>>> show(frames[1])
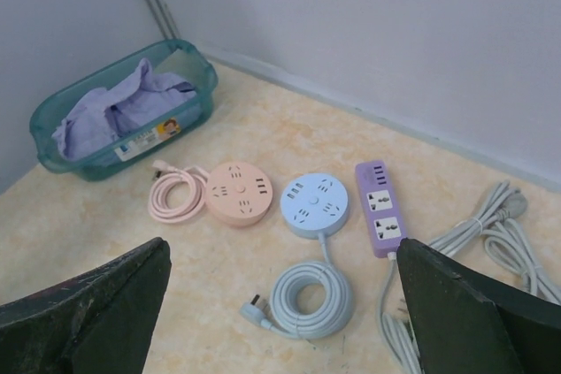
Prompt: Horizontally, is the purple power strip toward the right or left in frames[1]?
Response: right

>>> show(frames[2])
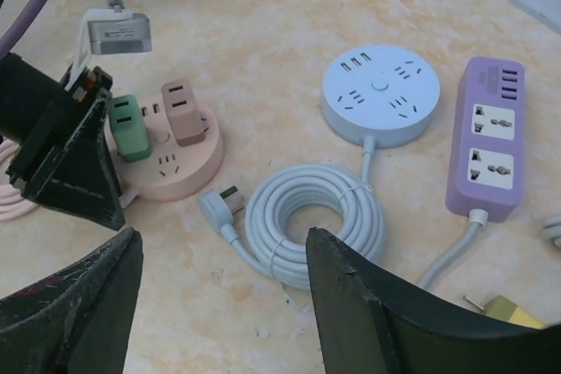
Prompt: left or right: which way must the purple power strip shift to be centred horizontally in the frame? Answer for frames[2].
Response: left

